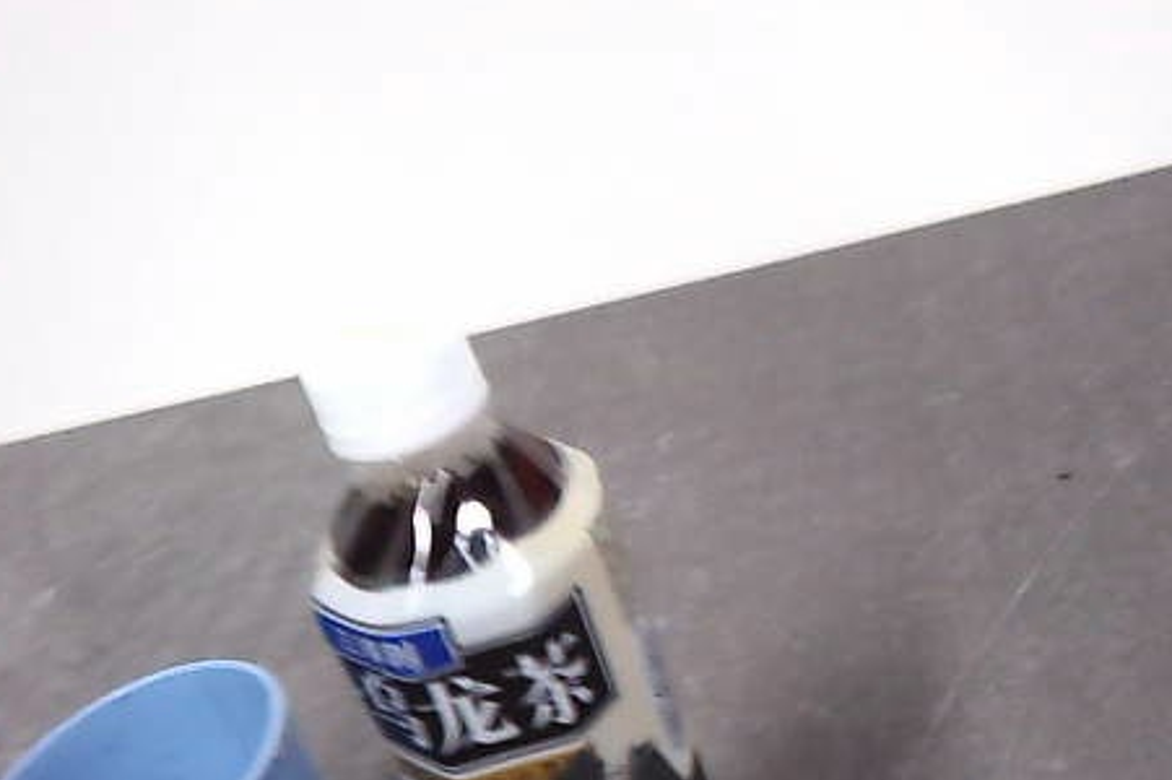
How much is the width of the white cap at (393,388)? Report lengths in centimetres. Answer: 3.1 cm.
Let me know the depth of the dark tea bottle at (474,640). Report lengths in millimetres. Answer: 209 mm.
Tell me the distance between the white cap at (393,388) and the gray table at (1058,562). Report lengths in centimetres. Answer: 28.8 cm.
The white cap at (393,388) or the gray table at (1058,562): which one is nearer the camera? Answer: The white cap.
